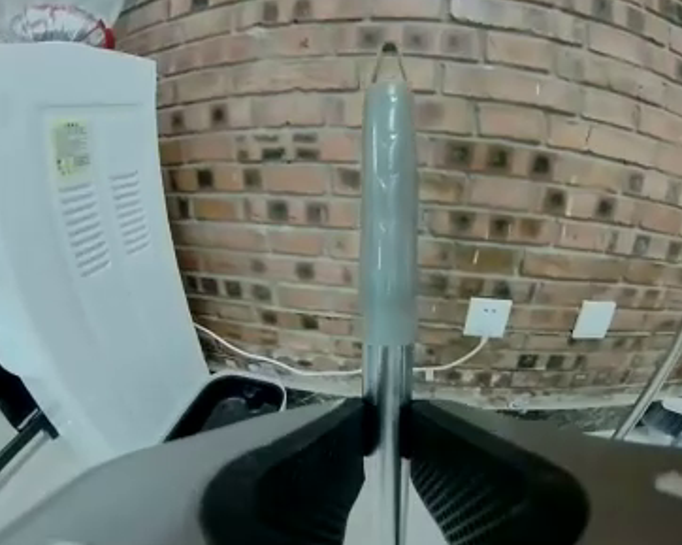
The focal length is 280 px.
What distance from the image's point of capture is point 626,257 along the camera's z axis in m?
0.406

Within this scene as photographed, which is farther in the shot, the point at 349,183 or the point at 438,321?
the point at 438,321

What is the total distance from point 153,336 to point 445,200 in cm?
55.9

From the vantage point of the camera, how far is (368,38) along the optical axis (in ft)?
1.236

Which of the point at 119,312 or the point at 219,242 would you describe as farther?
the point at 219,242

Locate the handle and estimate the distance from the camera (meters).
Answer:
(390, 204), 0.091 meters

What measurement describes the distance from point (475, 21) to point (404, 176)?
0.466 m

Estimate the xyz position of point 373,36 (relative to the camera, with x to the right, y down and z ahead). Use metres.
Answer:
(0.042, -0.376, 0.374)

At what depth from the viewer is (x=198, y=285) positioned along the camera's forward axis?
66.8 cm

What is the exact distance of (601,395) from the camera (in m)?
0.550

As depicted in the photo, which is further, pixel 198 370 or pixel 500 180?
pixel 198 370

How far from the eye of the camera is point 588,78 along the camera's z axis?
1.007 feet

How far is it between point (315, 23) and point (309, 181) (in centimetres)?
27.3

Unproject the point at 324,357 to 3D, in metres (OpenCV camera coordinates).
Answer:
(-0.040, 0.203, 0.672)

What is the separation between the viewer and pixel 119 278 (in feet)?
1.263

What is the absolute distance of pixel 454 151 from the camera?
42.1cm

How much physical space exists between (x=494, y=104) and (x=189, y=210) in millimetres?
624

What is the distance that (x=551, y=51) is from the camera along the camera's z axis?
30.9cm

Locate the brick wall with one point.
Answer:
(566, 16)
